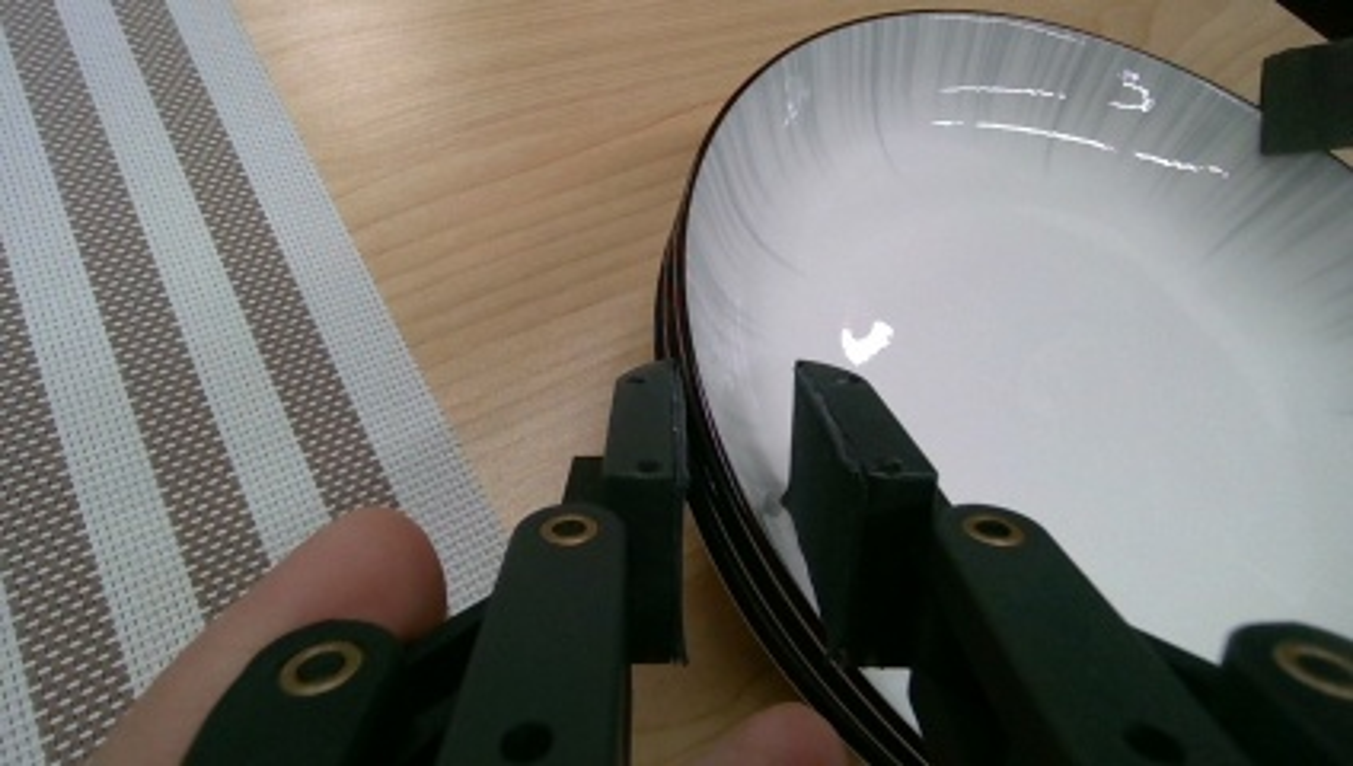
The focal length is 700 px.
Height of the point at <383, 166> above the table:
0 mm.
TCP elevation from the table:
35 mm.
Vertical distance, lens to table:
132 mm.
